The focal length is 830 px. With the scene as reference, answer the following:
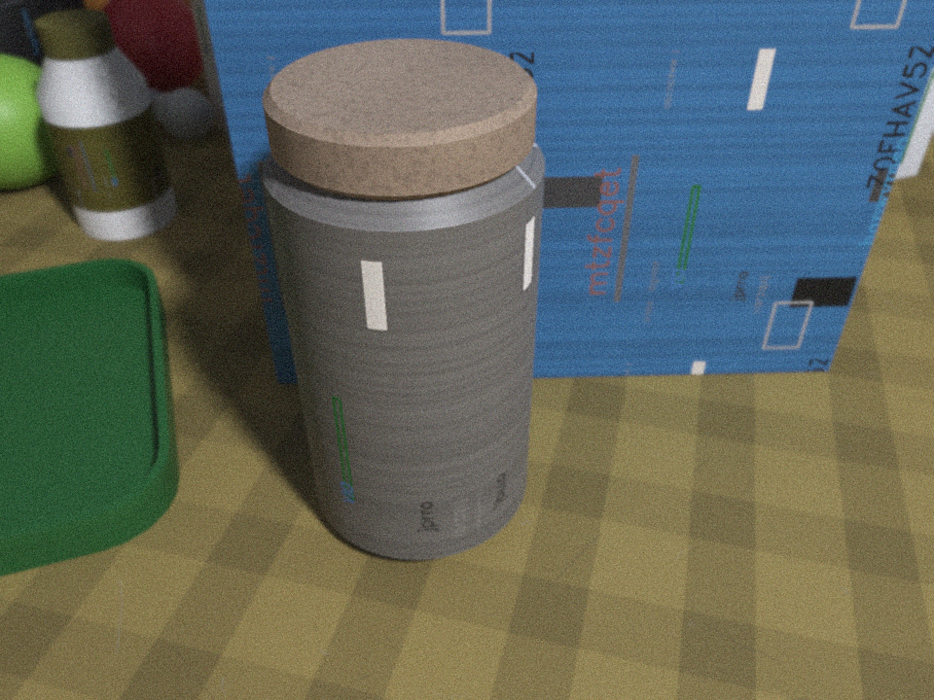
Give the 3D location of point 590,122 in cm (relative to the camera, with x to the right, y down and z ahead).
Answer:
(3.8, -7.0, 25.6)

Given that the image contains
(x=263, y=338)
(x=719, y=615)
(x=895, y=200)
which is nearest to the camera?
(x=719, y=615)

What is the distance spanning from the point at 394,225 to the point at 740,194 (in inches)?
5.70

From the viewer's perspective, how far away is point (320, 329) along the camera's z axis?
202mm

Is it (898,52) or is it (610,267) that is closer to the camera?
(898,52)

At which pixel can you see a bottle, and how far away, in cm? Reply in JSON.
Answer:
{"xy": [102, 128], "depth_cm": 37.1}

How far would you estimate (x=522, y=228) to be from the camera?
0.637 ft

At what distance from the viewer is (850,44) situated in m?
0.244

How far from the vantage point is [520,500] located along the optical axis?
0.262 metres

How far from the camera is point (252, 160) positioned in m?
0.261

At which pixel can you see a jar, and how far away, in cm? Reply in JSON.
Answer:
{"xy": [410, 283], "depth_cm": 18.6}

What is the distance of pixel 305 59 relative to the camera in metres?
0.203

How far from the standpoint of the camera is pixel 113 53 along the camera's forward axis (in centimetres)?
36.9

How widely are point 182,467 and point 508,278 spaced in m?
0.150

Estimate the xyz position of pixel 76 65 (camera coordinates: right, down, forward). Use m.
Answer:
(-0.169, -0.123, 0.360)

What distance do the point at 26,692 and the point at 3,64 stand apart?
1.062 ft

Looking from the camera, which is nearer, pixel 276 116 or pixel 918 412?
pixel 276 116

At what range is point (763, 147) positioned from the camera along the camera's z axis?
26.3 centimetres

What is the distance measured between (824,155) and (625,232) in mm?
67
